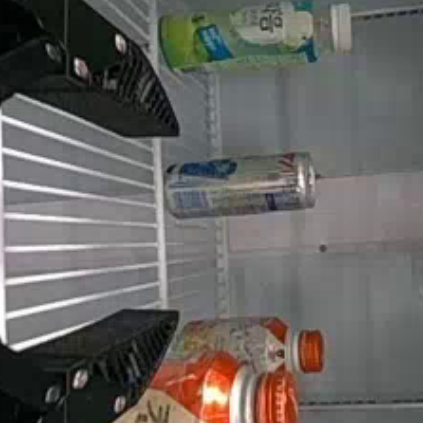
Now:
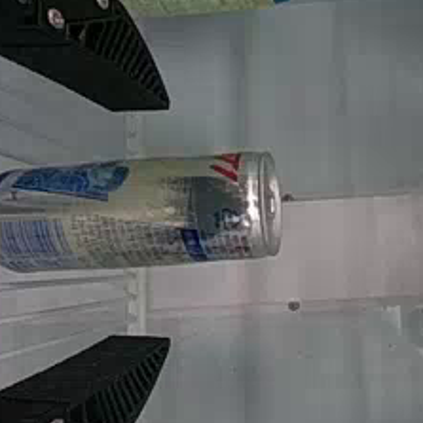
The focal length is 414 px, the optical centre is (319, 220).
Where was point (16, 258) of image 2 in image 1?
[180, 210]
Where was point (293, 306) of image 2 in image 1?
[322, 248]
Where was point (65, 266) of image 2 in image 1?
[203, 214]
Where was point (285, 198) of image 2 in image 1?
[317, 176]
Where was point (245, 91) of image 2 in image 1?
[288, 104]
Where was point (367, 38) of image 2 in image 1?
[370, 64]
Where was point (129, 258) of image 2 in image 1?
[237, 209]
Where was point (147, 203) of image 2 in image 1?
[248, 181]
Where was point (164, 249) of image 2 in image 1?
[256, 204]
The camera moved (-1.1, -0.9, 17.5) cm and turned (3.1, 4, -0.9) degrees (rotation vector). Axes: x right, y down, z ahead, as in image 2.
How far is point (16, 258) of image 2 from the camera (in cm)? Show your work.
Match in image 1: (180, 210)
Lens distortion: small
Without the rotation = (180, 210) rotated by (-3.1, -4, 0.9) degrees = (147, 230)
Parallax in x = 147 - 16 = 131 px
Pixels from centre = 147 - 319 = -172 px
Depth = (focal length * move right - pixels from centre * move ahead) / parallax = (414 * (-1.1) - (-172) * 17.5) / 131 = (-455.4 - (-3010)) / 131 = 2554.6 / 131 = 19.5 cm
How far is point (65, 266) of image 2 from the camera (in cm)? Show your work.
Match in image 1: (203, 214)
Lens distortion: small
Without the rotation = (203, 214) rotated by (-3.1, -4, 0.9) degrees = (171, 234)
Parallax in x = 171 - 65 = 106 px
Pixels from centre = 171 - 319 = -148 px
Depth = (focal length * move right - pixels from centre * move ahead) / parallax = (414 * (-1.1) - (-148) * 17.5) / 106 = (-455.4 - (-2590)) / 106 = 2134.6 / 106 = 20.1 cm
